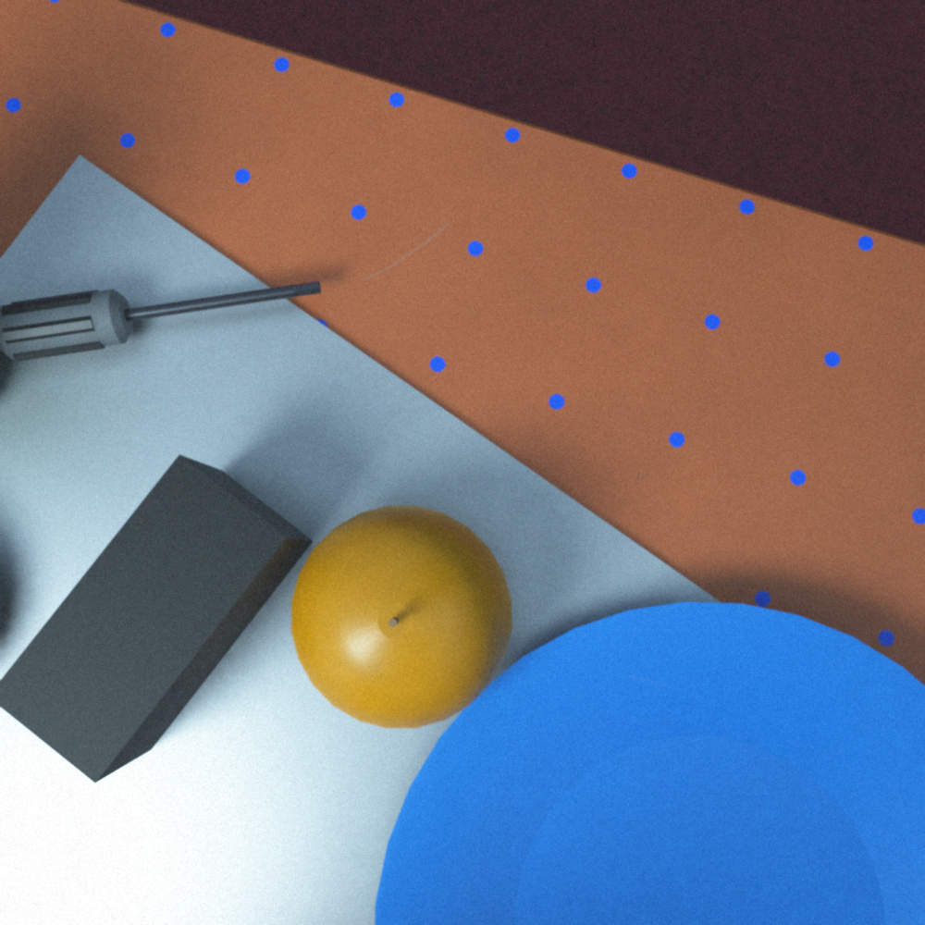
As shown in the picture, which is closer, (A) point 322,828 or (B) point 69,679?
(B) point 69,679

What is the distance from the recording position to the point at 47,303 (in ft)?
1.264

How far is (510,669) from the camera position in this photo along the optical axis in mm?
370

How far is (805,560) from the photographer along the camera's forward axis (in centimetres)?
39.8

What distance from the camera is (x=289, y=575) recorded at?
39.6 centimetres

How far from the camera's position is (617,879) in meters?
0.381

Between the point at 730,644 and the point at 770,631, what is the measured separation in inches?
0.59

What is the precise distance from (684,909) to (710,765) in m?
0.054

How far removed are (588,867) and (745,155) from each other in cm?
91.4

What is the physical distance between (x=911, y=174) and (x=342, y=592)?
3.297 ft

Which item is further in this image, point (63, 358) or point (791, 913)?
point (63, 358)

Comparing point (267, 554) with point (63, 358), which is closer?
point (267, 554)

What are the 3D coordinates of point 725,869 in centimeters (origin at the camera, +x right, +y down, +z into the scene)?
(9.8, 15.2, 38.1)

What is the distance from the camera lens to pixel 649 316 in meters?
0.408

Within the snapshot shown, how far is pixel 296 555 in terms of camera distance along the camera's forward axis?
38.4cm

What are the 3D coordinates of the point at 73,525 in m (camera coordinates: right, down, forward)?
(-0.152, 0.025, 0.399)

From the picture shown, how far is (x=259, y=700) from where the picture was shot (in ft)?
1.286

